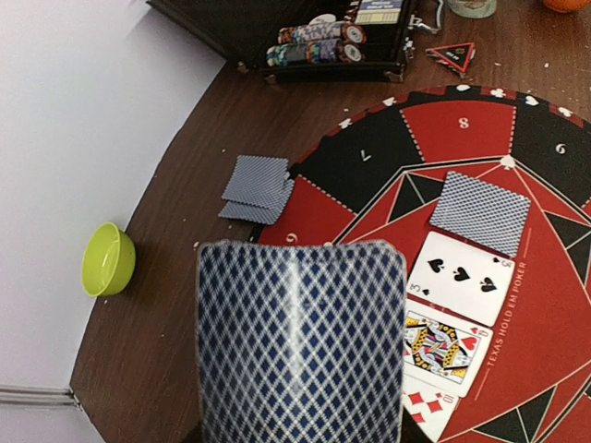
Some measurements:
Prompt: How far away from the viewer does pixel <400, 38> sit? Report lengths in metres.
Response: 0.322 m.

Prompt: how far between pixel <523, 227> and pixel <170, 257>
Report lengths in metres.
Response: 0.411 m.

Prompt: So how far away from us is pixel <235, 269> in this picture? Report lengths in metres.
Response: 0.068 m.

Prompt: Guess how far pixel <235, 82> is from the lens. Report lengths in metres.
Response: 0.473 m.

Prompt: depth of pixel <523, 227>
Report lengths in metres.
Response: 0.233 m.

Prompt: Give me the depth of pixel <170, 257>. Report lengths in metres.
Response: 0.391 m.

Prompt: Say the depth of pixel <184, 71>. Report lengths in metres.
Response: 0.459 m.

